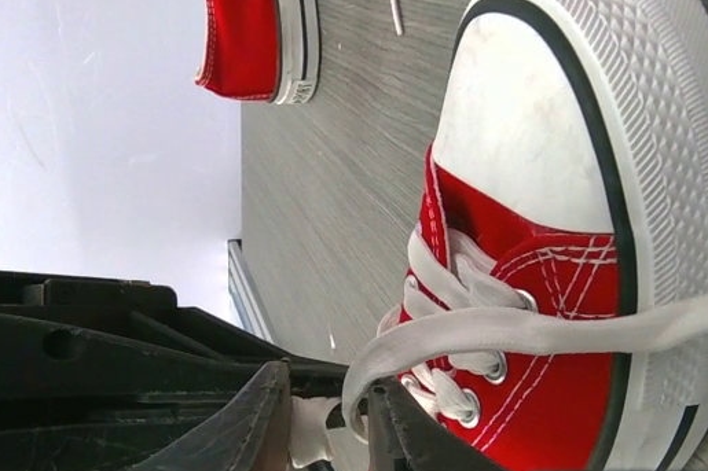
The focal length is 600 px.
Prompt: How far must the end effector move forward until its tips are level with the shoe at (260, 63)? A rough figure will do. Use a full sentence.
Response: The shoe at (260, 63) lies ahead of the gripper tips, along the gripper axis, by 253 mm.

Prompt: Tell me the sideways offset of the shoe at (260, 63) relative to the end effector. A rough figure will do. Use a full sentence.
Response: The TCP must translate sideways to align with the shoe at (260, 63), by 44 mm to the left.

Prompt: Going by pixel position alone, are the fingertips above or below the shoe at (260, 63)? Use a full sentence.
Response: In the frame, the fingertips are below the shoe at (260, 63).

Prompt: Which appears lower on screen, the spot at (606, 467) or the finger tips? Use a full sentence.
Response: In the camera image, the spot at (606, 467) appears lower than the finger tips.

